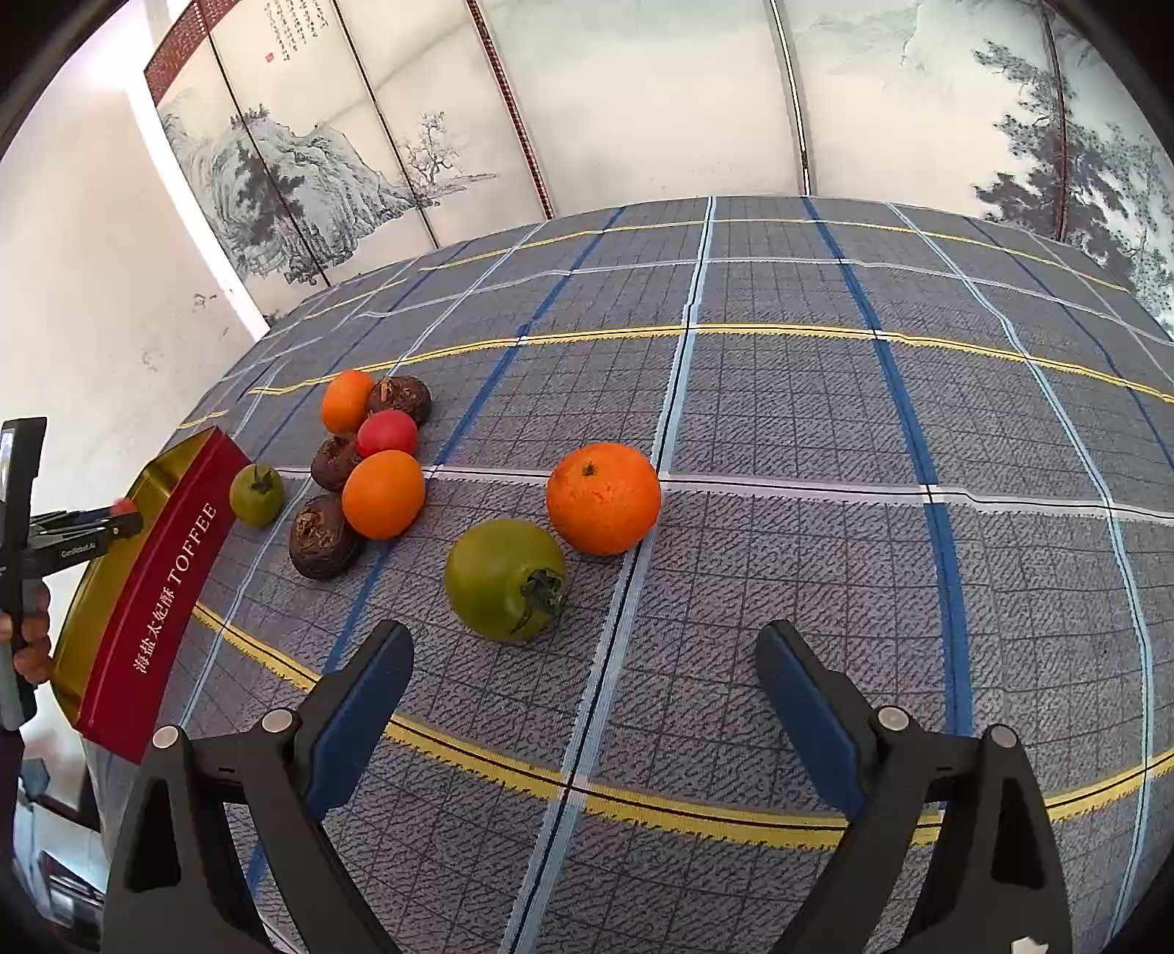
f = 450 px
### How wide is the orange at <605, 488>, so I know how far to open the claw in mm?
~35 mm

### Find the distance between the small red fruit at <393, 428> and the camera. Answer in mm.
~201 mm

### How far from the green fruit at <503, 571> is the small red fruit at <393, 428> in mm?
~120 mm

